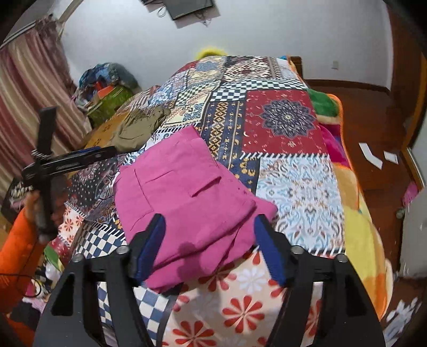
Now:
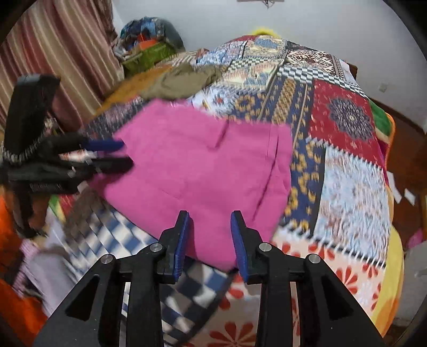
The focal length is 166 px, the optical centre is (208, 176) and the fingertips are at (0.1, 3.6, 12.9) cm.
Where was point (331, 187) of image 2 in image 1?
[264, 196]
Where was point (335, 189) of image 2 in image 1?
[269, 197]
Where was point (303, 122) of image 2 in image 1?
[236, 142]
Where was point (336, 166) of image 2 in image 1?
[270, 174]
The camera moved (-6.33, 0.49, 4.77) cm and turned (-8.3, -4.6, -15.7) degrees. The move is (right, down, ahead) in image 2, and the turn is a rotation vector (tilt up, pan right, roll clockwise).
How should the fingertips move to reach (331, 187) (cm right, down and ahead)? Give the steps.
Same point in image 1: (264, 196)
Lens distortion: too large to triangulate
Depth ≈ 15.8 cm
Right of the camera ≈ 14.7 cm
Down from the camera ≈ 1.3 cm
Offset = (right, down, depth) - fingertips = (14.7, 1.3, 15.8) - (0.1, 3.6, 12.9) = (14.6, -2.3, 2.9) cm
Would closing now pinch that exact spot? no
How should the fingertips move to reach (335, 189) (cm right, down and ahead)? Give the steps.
Same point in image 1: (269, 197)
Lens distortion: too large to triangulate
Depth ≈ 15.5 cm
Right of the camera ≈ 15.3 cm
Down from the camera ≈ 1.5 cm
Offset = (right, down, depth) - fingertips = (15.3, 1.5, 15.5) - (0.1, 3.6, 12.9) = (15.2, -2.1, 2.6) cm
Would closing now pinch that exact spot? no
